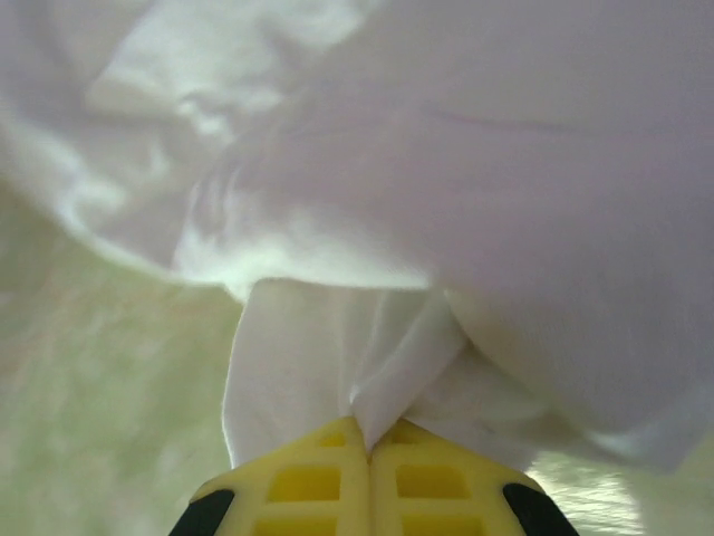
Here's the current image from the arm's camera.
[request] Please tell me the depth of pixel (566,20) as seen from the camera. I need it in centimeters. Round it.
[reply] 15 cm.
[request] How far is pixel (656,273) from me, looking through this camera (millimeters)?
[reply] It's 135 mm away.
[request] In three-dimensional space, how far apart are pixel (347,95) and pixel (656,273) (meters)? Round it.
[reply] About 0.13 m, straight-line.
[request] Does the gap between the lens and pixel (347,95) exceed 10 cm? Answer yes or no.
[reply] yes
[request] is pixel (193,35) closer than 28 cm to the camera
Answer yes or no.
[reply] yes
